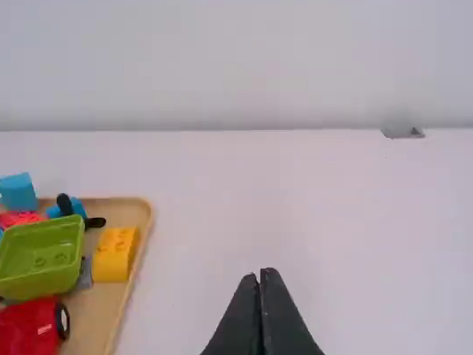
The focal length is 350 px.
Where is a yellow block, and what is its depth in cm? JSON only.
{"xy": [115, 254], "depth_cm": 31.5}
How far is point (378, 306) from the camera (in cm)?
29.5
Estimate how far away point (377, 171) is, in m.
0.466
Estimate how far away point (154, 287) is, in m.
0.309
